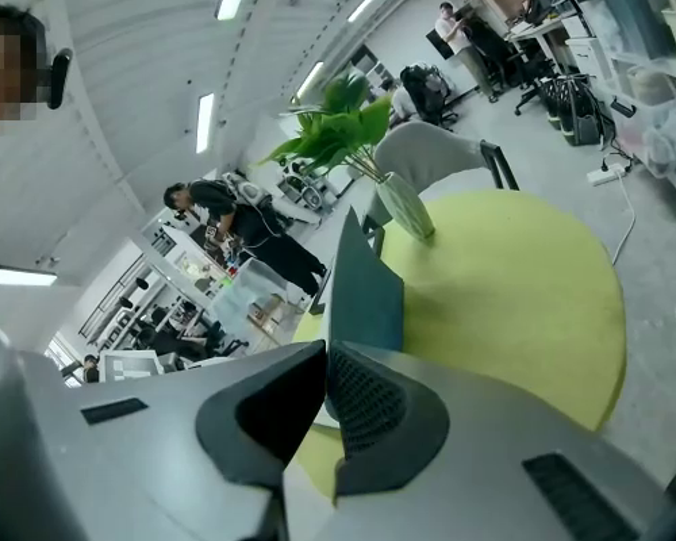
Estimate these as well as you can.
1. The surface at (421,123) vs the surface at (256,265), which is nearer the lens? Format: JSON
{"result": "surface at (421,123)"}
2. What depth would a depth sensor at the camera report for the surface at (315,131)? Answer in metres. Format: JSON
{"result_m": 0.200}
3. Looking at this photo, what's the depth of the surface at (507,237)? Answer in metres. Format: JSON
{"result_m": 0.225}
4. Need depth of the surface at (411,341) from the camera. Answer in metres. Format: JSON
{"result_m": 0.247}
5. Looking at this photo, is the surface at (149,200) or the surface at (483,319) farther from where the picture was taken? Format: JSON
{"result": "surface at (149,200)"}
